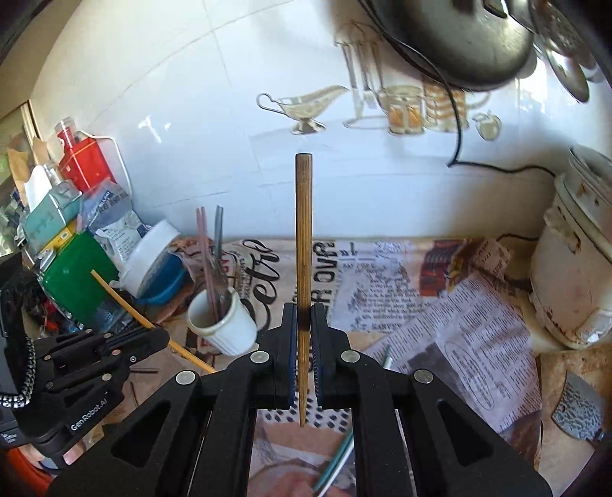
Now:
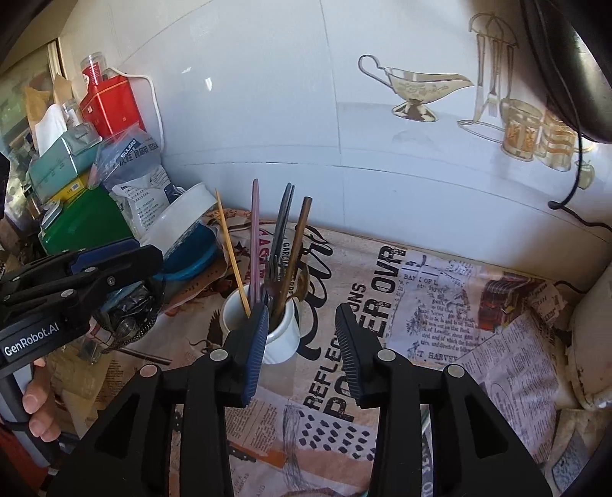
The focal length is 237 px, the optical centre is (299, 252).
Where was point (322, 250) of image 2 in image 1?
[270, 258]
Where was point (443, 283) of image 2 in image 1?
[380, 264]
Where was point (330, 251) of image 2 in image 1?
[277, 258]
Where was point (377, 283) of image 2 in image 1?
[319, 276]
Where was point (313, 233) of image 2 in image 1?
[257, 244]
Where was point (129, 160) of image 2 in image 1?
[106, 208]
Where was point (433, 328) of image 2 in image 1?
[373, 303]
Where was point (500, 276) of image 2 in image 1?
[431, 245]
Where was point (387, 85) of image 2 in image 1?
[281, 113]
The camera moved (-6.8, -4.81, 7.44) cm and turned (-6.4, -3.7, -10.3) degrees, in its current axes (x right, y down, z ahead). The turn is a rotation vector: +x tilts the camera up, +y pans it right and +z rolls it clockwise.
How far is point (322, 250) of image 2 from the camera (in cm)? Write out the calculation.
Match in image 1: (270, 258)
Lens distortion: small
With the camera's turn undone = (270, 258) rotated by (6.4, 3.7, 10.3) degrees = (287, 228)
Parallax in x = 287 - 322 = -35 px
Pixels from centre = 287 - 299 = -12 px
Depth = (focal length * move right - pixels from centre * move ahead) / parallax = (237 * (-6.8) - (-12) * 7.44) / (-35) = (-1611.6 - (-89.28)) / (-35) = -1522.32 / (-35) = 43.5 cm
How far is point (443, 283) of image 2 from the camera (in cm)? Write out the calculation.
Match in image 1: (380, 264)
Lens distortion: too large to triangulate
Estimated depth ≈ 35.1 cm
